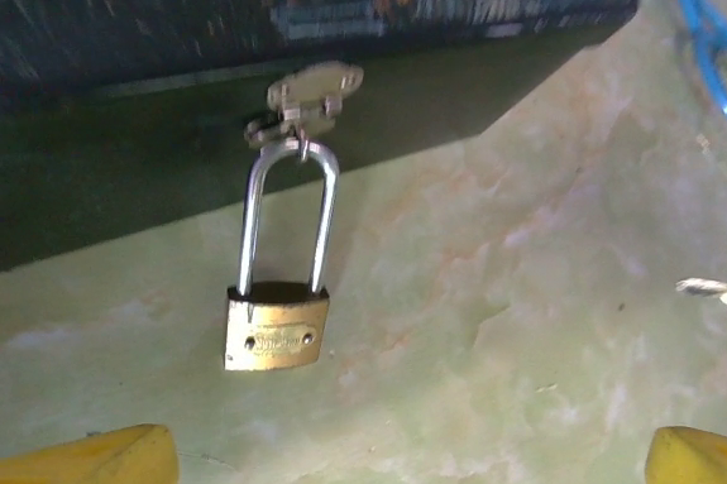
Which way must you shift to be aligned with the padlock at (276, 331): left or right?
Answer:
Left.
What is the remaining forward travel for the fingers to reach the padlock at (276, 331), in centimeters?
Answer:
4.9 cm.
